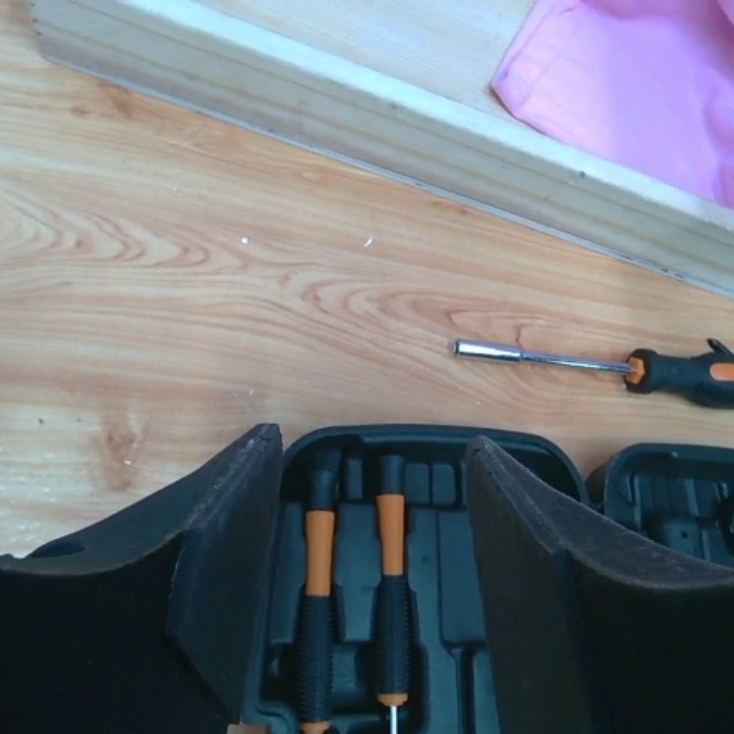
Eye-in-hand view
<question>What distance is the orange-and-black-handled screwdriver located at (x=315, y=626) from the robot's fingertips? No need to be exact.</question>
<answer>Around 4 inches</answer>
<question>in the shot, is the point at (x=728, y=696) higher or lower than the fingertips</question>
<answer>Lower</answer>
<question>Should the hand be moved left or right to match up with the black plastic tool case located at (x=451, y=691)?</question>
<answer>Right</answer>
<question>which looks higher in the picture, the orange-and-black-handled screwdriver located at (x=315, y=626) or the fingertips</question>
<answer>The fingertips</answer>
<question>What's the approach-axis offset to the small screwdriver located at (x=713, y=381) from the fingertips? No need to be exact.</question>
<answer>Around 5 inches</answer>
